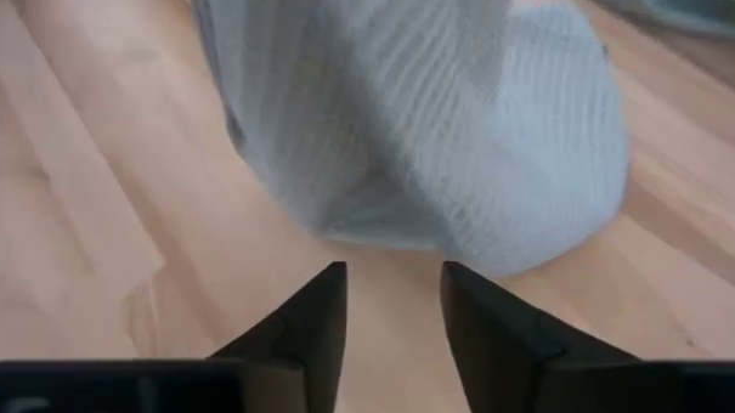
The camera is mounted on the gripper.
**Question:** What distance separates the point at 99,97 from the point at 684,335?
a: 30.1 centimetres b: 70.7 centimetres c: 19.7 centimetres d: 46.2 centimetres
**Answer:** d: 46.2 centimetres

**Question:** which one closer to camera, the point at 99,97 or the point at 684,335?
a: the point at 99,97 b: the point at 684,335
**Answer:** b: the point at 684,335

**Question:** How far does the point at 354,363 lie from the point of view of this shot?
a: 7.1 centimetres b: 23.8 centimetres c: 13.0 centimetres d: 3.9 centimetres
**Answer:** b: 23.8 centimetres

